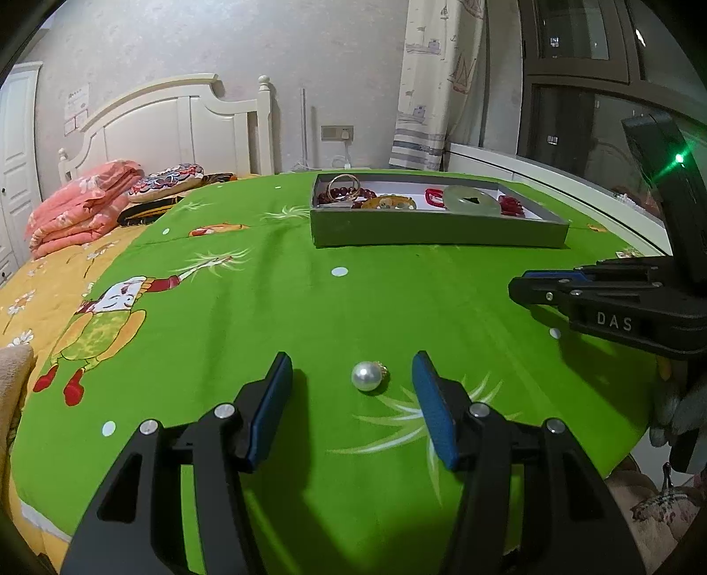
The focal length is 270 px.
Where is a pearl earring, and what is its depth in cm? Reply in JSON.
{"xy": [366, 376], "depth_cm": 11.6}
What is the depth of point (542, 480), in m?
0.048
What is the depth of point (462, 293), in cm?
17.9
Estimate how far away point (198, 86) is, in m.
0.933
